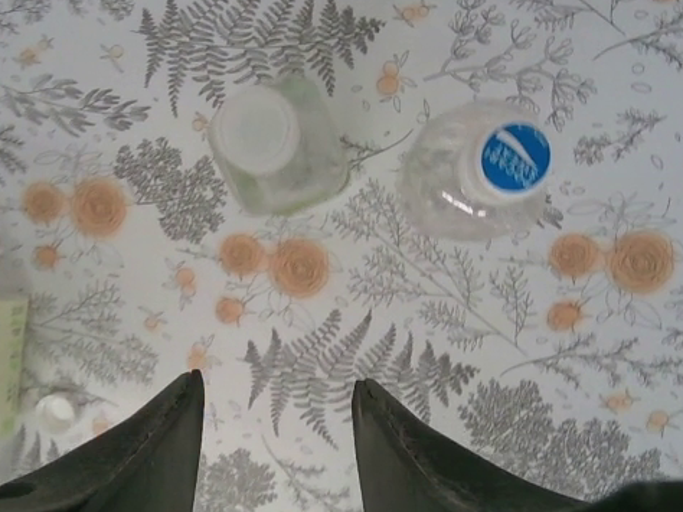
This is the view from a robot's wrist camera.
Horizontally in the photo, is the path from the blue cap at (516, 157) to the greenish cap at (252, 131) to the right or to the left?
A. right
B. left
-> B
If we drive the gripper forward 200 mm, do the fingertips go past the point where they'd be even with the blue cap at (516, 157)?
A. Yes
B. No
-> A
